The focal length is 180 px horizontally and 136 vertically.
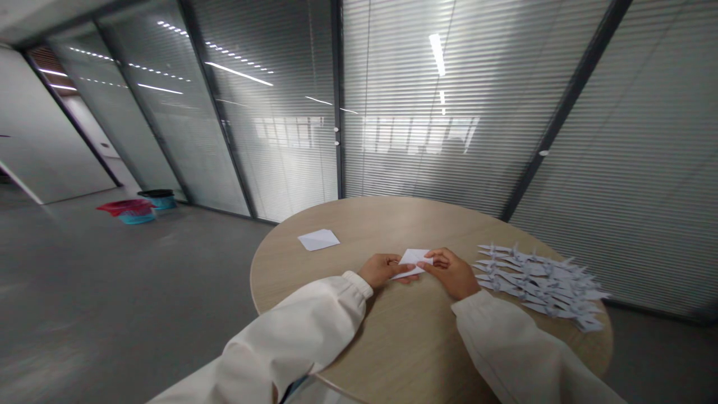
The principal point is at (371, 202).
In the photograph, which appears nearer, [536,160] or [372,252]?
[372,252]

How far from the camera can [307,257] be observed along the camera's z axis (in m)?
0.44

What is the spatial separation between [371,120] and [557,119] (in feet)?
24.53

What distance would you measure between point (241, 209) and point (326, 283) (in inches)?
97.99

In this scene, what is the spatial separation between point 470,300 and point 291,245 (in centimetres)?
42.9

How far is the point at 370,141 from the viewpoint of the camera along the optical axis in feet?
25.48

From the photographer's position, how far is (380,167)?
4.029ft

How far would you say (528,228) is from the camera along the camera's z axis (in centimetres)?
104.9

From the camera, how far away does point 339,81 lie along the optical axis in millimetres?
1013

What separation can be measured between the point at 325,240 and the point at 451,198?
3.129 feet

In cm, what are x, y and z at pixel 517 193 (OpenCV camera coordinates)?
(82.4, -7.0, 101.5)

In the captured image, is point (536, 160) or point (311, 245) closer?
point (311, 245)

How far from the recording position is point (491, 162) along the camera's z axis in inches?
41.13

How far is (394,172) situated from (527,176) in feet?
2.38

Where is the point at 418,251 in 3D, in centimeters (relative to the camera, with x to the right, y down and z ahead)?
(9.6, 13.2, 36.3)

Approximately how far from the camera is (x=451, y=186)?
1149mm

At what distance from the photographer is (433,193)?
3.971 ft

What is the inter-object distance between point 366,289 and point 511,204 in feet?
3.77

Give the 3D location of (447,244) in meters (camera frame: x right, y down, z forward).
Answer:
(0.217, 0.161, 0.516)

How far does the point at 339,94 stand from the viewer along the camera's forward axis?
106.1 cm
